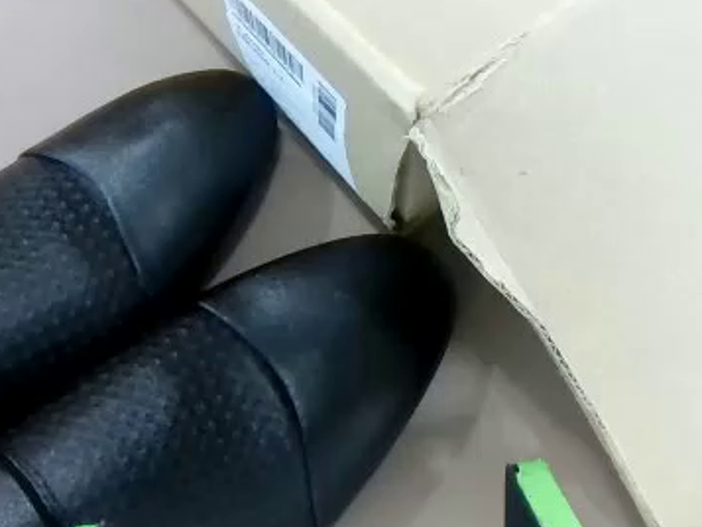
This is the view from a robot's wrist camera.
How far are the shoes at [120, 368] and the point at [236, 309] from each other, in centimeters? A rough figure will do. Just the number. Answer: 4
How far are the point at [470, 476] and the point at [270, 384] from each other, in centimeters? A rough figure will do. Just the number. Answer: 8
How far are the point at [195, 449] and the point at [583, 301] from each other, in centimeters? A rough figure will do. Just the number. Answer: 11
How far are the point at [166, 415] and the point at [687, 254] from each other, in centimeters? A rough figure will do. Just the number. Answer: 15
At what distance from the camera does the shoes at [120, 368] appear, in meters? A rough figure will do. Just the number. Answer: 0.20
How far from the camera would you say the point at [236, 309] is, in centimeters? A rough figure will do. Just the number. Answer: 22
